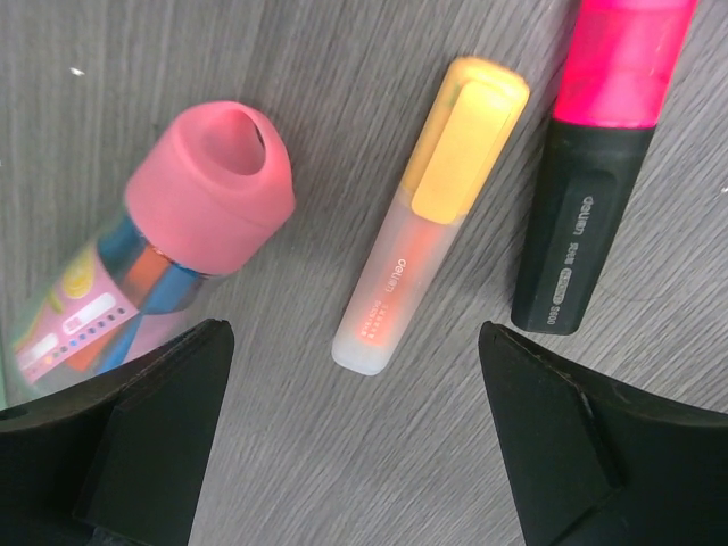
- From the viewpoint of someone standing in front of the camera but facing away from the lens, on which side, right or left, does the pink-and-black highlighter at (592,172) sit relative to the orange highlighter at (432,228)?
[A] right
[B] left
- [A] right
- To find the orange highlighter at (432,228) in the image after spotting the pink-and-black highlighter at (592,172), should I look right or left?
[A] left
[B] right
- [A] left
